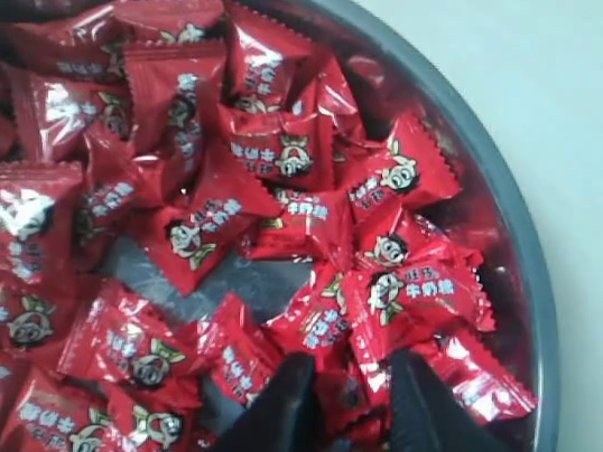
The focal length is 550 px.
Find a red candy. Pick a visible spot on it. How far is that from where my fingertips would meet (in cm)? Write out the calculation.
Where the fingertips would meet: at (354, 390), depth ≈ 12.0 cm
Red candy: at (312, 227), depth ≈ 17.3 cm
Ahead = object depth − fingertip depth = 17.3 − 12.0 = 5.3 cm
Right of the fingertips ≈ -1.3 cm
Down from the fingertips ≈ -3.7 cm
Distance = √(ahead² + right² + down²) = √(5.3² + (-1.3)² + (-3.7)²) = 6.6 cm
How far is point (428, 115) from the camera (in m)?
0.171
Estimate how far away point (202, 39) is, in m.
0.165
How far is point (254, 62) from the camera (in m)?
0.170
